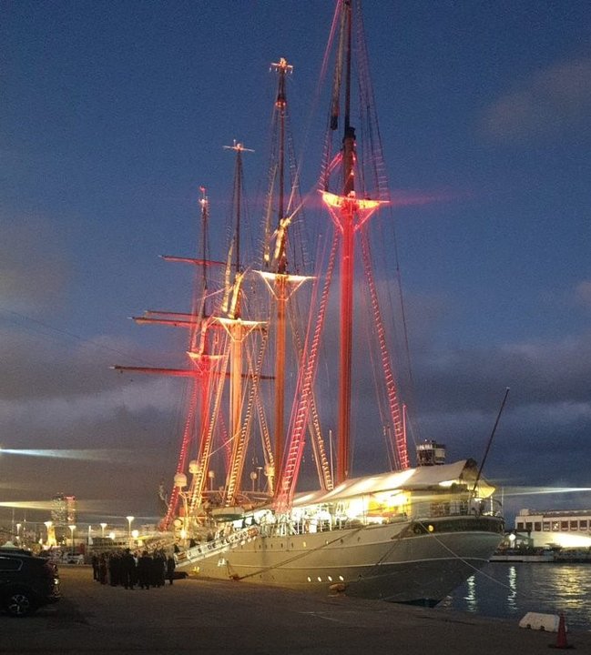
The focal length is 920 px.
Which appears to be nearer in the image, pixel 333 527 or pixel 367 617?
pixel 367 617

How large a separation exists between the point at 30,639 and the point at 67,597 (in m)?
15.2

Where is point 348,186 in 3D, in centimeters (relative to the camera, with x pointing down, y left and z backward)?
(-825, -308, -5353)

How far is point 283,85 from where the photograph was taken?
2842 inches

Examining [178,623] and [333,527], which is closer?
[178,623]

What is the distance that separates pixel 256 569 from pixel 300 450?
7.54 meters

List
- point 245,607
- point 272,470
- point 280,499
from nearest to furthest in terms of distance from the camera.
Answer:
point 245,607, point 280,499, point 272,470

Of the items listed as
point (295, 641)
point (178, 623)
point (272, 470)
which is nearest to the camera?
point (295, 641)

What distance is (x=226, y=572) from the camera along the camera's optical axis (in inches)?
2299

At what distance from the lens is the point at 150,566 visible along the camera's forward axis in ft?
143

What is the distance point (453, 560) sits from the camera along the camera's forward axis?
40406 mm

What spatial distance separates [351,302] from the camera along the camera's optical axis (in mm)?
51969

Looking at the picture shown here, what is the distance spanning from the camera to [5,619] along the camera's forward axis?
2459 cm

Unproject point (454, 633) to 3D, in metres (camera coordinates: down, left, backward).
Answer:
(7.49, -3.90, -22.45)

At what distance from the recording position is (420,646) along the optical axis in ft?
65.1

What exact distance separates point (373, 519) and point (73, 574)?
999 inches

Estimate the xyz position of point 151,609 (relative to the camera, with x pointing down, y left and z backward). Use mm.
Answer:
(9010, 4599, -29359)

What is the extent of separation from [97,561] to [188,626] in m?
27.7

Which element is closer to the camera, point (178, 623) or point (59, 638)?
point (59, 638)

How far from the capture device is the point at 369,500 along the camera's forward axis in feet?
147

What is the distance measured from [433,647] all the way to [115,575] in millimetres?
27560

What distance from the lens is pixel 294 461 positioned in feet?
172

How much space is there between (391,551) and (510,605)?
109 feet
